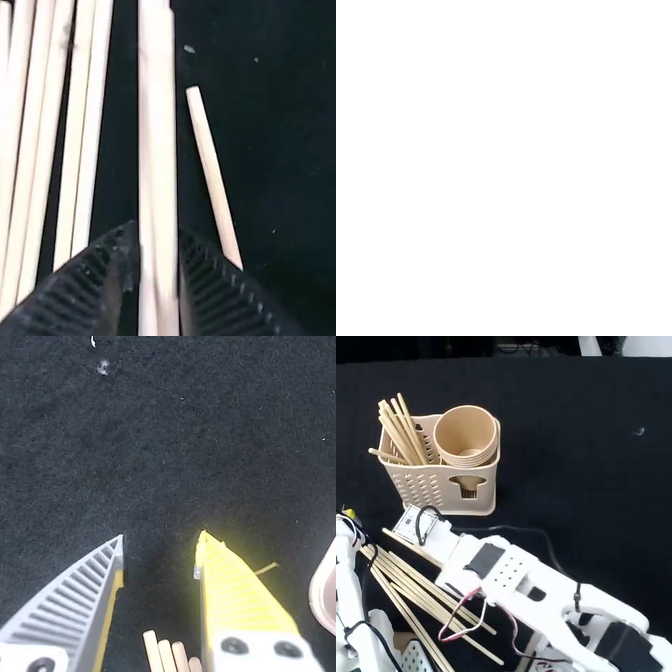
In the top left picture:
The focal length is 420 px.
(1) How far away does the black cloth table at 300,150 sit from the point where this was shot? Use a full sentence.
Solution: From the lens, the black cloth table at 300,150 is about 0.153 meters away.
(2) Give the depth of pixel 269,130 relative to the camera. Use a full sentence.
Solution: The depth of pixel 269,130 is 0.153 meters.
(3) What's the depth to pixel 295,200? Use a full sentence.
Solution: The distance between the lens and pixel 295,200 is 0.155 meters.
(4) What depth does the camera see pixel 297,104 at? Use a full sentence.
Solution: The estimated depth of pixel 297,104 from the camera is 0.152 meters.
